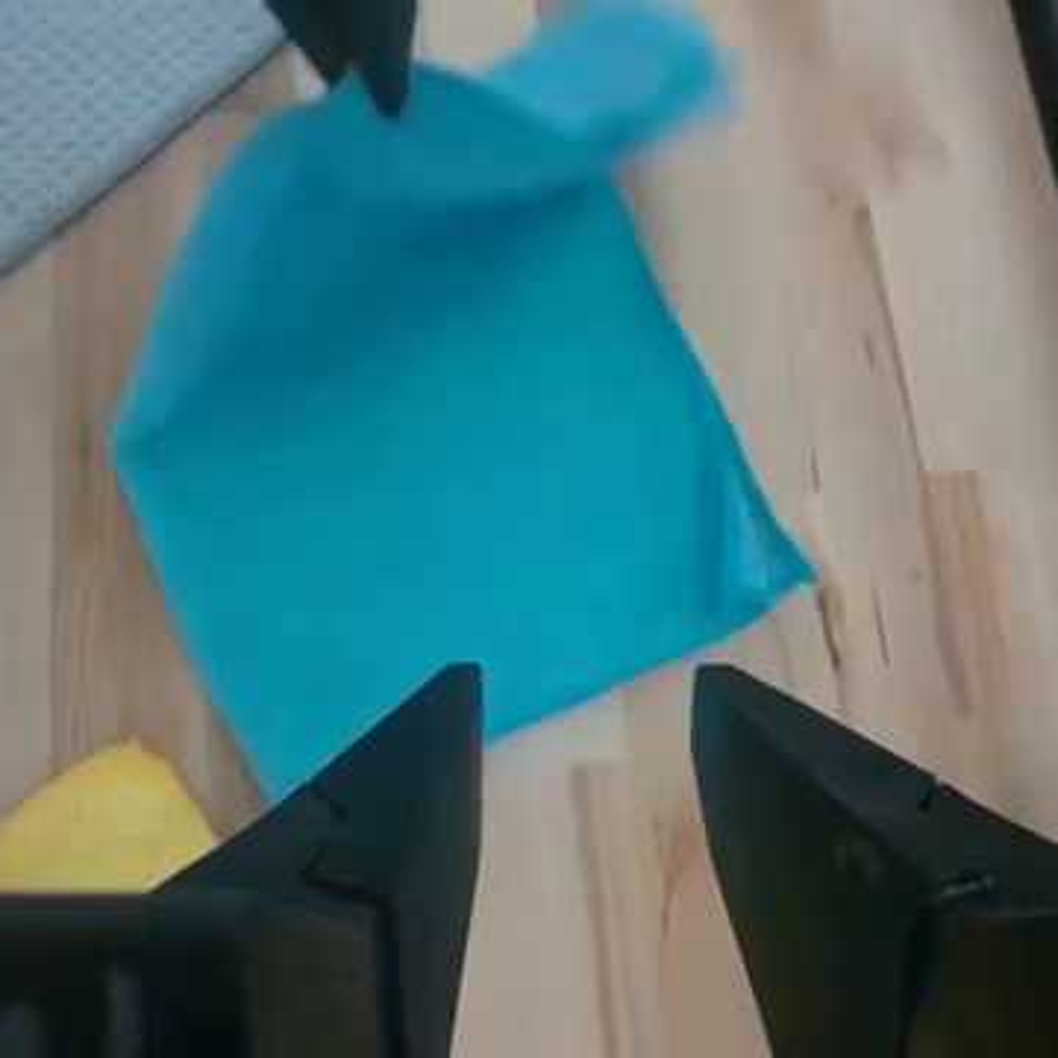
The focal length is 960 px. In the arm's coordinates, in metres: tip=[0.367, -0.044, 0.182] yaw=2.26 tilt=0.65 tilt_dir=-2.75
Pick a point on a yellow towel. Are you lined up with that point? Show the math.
Yellow towel: at (104, 833)
Where the gripper would land if it went straight down: (398, 749)
Gap right in the image ≈ -0.083 m
Gap up in the image ≈ -0.024 m
Image right, in the arm's axes = (cos(yaw), sin(yaw)) = (cos(2.26), sin(2.26)) = (-0.636, 0.772)
Image up, in the arm's axes = (-sin(yaw), cos(yaw)) = (-0.772, -0.636)
Move = gap right · image right + gap up · image up = -0.083 · (-0.636, 0.772) + (-0.024) · (-0.772, -0.636) = (0.071, -0.049) m
New position = tip + move = (0.367, -0.044) + (0.071, -0.049) = (0.438, -0.093) m
Length of the move = √(0.071² + (-0.049)²) = 0.086 m
Lined up (within 0.02 m)? 0.086 ≥ 0.02, so no
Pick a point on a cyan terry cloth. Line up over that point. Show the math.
Cyan terry cloth: at (439, 474)
Where the gripper would land if it went straight down: (398, 749)
Gap right in the image ≈ 0.011 m
Gap up in the image ≈ 0.088 m
Image right, in the arm's axes = (cos(yaw), sin(yaw)) = (cos(2.26), sin(2.26)) = (-0.636, 0.772)
Image up, in the arm's axes = (-sin(yaw), cos(yaw)) = (-0.772, -0.636)
Move = gap right · image right + gap up · image up = 0.011 · (-0.636, 0.772) + 0.088 · (-0.772, -0.636) = (-0.075, -0.047) m
New position = tip + move = (0.367, -0.044) + (-0.075, -0.047) = (0.292, -0.091) m
Length of the move = √((-0.075)² + (-0.047)²) = 0.089 m
Lined up before moving (within 0.02 m)? 0.089 ≥ 0.02, so no
